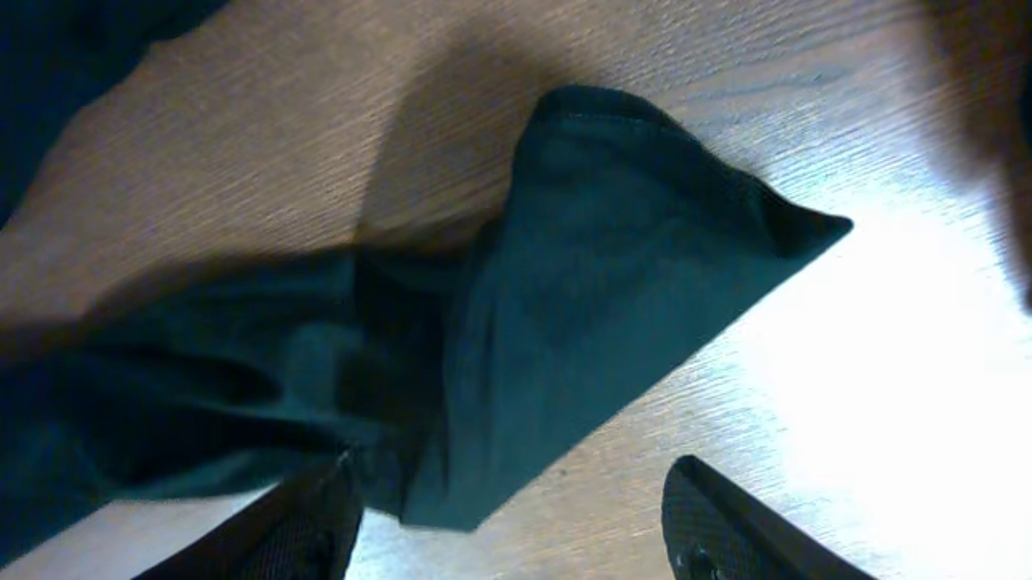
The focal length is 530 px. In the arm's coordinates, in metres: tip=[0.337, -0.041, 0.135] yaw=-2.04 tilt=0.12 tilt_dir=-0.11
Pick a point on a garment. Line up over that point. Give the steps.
Garment: pixel (582, 327)
Spot straight below the gripper: (523, 303)
Error right in the picture: about 0.021 m
Error up in the picture: about -0.008 m
Picture right, in the arm's axes = (cos(yaw), sin(yaw)) = (cos(-2.04), sin(-2.04)) = (-0.452, -0.892)
Picture up, in the arm's axes = (-sin(yaw), cos(yaw)) = (0.892, -0.452)
Move = error right * picture right + error up * picture up = 0.021 * (-0.452, -0.892) + (-0.008) * (0.892, -0.452) = (-0.017, -0.015) m
Goal = tip + move = (0.337, -0.041) + (-0.017, -0.015) = (0.320, -0.056) m
Length of the move = sqrt((-0.017)^2 + (-0.015)^2) = 0.023 m
Lined up already (within 0.02 m)? 0.023 >= 0.02, so no
